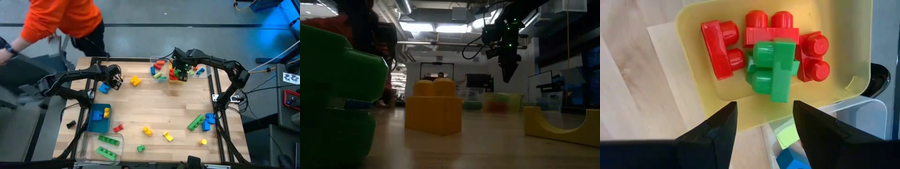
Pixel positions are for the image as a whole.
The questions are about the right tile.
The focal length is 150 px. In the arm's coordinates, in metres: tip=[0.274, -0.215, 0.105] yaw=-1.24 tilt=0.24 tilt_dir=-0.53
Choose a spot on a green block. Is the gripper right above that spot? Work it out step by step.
Green block: at (773, 70)
Going straight down, the gripper lands at: (743, 82)
Gap right in the picture ≈ 0.020 m
Gap up in the picture ≈ 0.023 m
Picture right, in the arm's axes = (cos(yaw), sin(yaw)) = (cos(-1.24), sin(-1.24)) = (0.325, -0.946)
Picture up, in the arm's axes = (-sin(yaw), cos(yaw)) = (0.946, 0.325)
Move = gap right × picture right + gap up × picture up = 0.020 × (0.325, -0.946) + 0.023 × (0.946, 0.325) = (0.028, -0.011) m
Target = tip + move = (0.274, -0.215) + (0.028, -0.011) = (0.302, -0.226) m
Distance to move = √(0.028² + (-0.011)²) = 0.030 m
Lined up (within 0.02 m)? 0.030 ≥ 0.02, so no
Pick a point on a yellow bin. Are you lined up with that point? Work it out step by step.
Yellow bin: at (848, 51)
Going straight down, the gripper lands at: (743, 82)
Gap right in the picture ≈ 0.124 m
Gap up in the picture ≈ 0.042 m
Picture right, in the arm's axes = (cos(yaw), sin(yaw)) = (cos(-1.24), sin(-1.24)) = (0.325, -0.946)
Picture up, in the arm's axes = (-sin(yaw), cos(yaw)) = (0.946, 0.325)
Move = gap right × picture right + gap up × picture up = 0.124 × (0.325, -0.946) + 0.042 × (0.946, 0.325) = (0.080, -0.104) m
Target = tip + move = (0.274, -0.215) + (0.080, -0.104) = (0.354, -0.319) m
Distance to move = √(0.080² + (-0.104)²) = 0.131 m
Lined up (within 0.02 m)? 0.131 ≥ 0.02, so no
